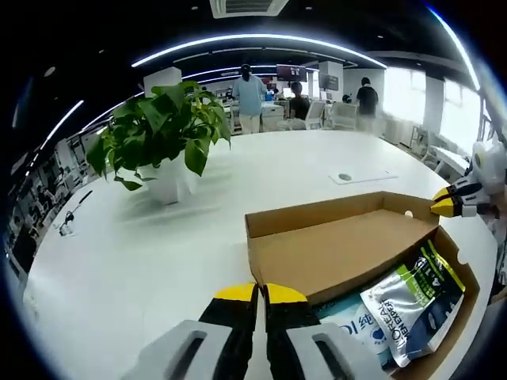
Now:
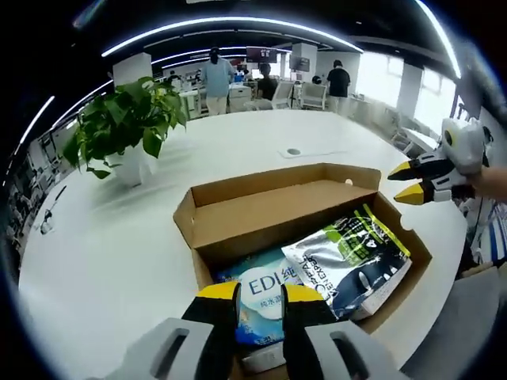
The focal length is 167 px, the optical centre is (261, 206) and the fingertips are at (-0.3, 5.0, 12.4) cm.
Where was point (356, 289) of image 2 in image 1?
[426, 330]
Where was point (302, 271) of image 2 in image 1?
[380, 318]
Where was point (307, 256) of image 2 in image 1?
[384, 301]
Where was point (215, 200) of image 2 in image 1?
[271, 231]
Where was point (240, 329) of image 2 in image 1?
out of view
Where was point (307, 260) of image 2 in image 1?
[384, 306]
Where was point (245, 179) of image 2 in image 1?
[304, 209]
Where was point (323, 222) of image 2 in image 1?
[396, 263]
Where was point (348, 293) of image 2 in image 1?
[419, 336]
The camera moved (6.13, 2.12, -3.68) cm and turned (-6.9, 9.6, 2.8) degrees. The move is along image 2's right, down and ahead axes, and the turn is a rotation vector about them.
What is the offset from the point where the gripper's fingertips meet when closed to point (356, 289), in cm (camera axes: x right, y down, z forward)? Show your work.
Same point in image 1: (426, 330)
Lens distortion: too large to triangulate
Depth: about 15.0 cm
Right of the camera: about 10.8 cm
Down from the camera: about 9.3 cm
From the fingertips = (right, down, depth) - fingertips = (10.8, 9.3, 15.0) - (-0.3, 5.0, 12.4) = (11.1, 4.3, 2.6) cm
If I closed now, would that point be between the fingertips? no
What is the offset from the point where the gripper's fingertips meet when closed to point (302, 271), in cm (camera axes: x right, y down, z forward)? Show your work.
Same point in image 1: (380, 318)
Lens distortion: too large to triangulate
Depth: about 18.3 cm
Right of the camera: about 4.8 cm
Down from the camera: about 7.7 cm
From the fingertips = (right, down, depth) - fingertips = (4.8, 7.7, 18.3) - (-0.3, 5.0, 12.4) = (5.1, 2.7, 5.9) cm
If I closed now, would that point be between the fingertips? no
